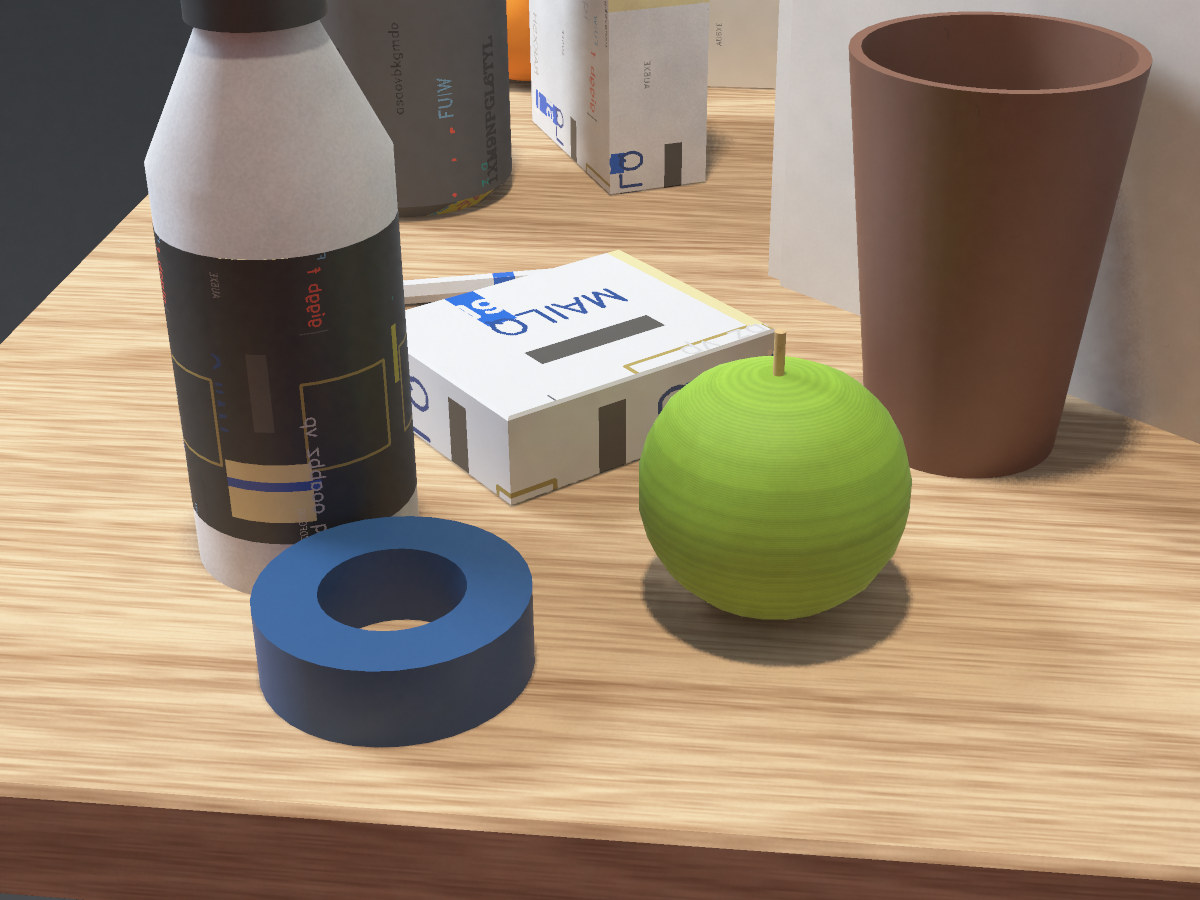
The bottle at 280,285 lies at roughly 0.362 m from the camera.
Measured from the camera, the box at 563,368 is 0.447 m away.
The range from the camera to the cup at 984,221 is 0.405 m.
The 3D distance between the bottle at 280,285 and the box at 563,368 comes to 0.104 m.
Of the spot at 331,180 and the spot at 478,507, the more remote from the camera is the spot at 478,507.
